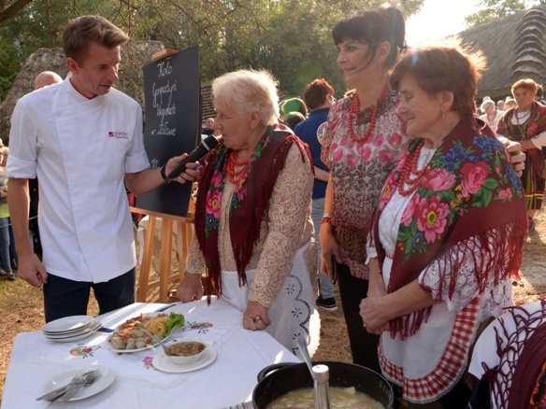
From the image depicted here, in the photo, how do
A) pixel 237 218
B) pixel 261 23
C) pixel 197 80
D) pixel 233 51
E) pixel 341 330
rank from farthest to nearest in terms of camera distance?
pixel 233 51 > pixel 261 23 > pixel 341 330 > pixel 197 80 > pixel 237 218

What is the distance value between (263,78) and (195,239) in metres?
0.77

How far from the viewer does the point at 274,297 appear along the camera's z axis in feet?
6.18

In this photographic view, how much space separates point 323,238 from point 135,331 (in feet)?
3.24

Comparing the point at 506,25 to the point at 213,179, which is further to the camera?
the point at 506,25

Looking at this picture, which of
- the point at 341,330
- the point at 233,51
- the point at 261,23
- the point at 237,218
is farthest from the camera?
the point at 233,51

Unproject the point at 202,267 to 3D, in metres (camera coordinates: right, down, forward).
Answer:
(-0.32, 0.29, 2.21)

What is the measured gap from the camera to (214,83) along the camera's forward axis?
6.56 ft

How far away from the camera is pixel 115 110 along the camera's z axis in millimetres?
2320

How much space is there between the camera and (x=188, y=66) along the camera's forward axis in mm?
2494

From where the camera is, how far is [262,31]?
8998 millimetres

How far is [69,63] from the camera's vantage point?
2.15 meters

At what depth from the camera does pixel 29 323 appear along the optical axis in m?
4.89

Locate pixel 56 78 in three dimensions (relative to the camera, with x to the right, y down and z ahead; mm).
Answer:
(-1497, -870, 3351)

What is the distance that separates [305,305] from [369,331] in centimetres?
45

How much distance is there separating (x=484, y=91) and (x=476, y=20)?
36.4 meters

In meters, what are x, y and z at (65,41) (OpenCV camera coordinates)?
(-0.91, -0.72, 2.13)

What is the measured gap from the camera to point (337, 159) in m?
2.16

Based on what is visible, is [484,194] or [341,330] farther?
[341,330]

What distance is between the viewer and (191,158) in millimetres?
2204

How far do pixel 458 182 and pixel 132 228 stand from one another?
155 centimetres

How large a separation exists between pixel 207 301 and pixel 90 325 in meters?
0.49

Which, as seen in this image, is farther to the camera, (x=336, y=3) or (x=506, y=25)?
(x=506, y=25)
